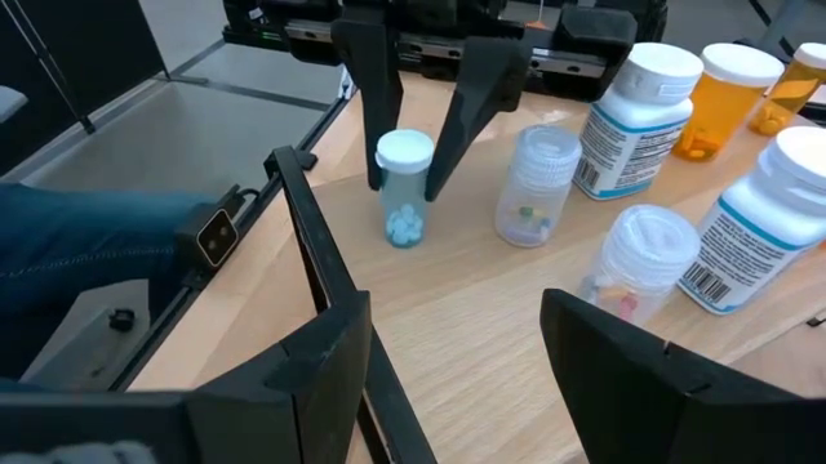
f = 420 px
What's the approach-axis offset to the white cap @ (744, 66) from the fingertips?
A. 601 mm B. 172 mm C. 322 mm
B.
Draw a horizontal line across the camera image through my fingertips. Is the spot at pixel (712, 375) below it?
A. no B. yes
B.
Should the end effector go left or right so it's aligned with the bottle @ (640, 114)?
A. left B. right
B.
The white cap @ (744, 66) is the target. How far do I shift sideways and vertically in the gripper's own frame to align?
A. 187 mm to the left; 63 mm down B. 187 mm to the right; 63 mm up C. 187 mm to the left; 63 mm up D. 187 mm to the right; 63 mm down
B.
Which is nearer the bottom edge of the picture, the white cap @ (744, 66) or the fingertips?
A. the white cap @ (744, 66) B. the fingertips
B.
